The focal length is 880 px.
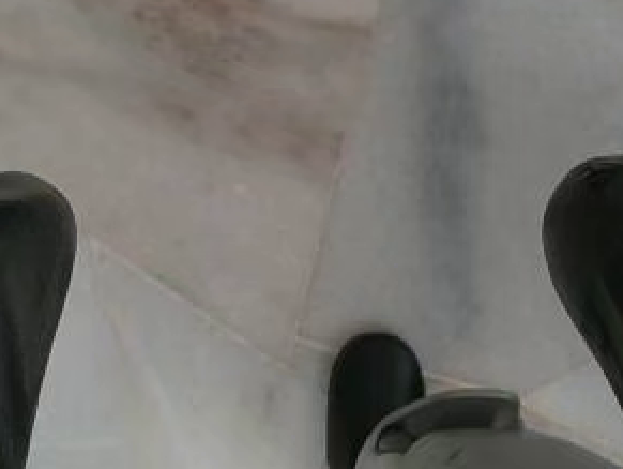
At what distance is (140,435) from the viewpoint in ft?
2.147

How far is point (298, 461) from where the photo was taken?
65.4 centimetres

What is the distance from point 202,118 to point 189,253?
10.3cm

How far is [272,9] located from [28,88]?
0.658ft

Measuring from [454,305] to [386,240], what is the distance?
69mm

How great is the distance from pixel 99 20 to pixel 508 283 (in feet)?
1.219

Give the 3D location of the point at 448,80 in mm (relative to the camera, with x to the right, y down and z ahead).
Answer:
(104, -117, 661)

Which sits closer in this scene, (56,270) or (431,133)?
(56,270)

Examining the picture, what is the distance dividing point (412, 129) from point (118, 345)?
0.274 meters

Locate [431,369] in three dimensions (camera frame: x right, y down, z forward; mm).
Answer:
(87, 99, 655)

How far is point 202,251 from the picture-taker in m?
0.658

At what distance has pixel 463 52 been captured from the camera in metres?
0.661

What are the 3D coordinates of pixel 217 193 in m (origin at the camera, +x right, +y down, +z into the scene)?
(-0.071, -0.030, 0.659)

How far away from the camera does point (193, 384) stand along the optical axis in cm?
65.5

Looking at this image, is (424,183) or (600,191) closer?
(600,191)

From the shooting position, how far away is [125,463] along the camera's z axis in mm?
654

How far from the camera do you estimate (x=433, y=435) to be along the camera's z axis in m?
0.381

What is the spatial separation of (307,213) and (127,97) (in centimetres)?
16.5

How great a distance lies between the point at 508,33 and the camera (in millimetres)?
662

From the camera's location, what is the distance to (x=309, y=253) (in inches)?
25.86

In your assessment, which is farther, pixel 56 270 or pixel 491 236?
pixel 491 236
